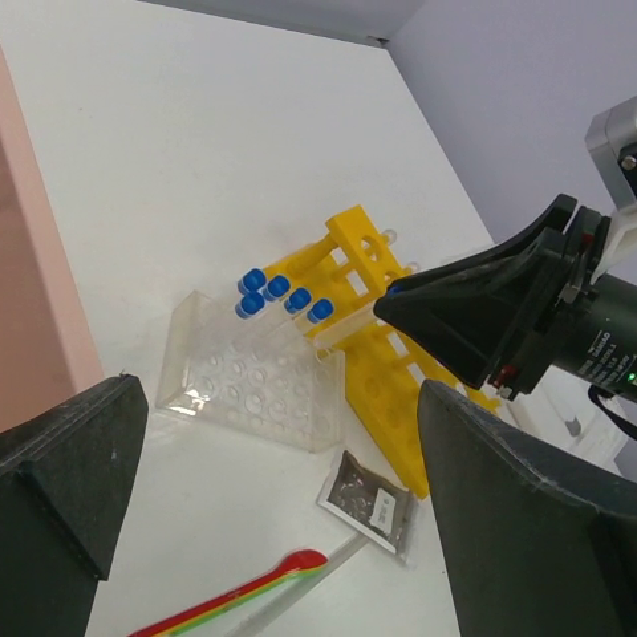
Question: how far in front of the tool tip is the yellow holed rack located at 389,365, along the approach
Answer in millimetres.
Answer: The yellow holed rack located at 389,365 is 212 millimetres ahead.

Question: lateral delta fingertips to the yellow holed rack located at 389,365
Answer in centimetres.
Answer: Maybe 8.4 centimetres right.

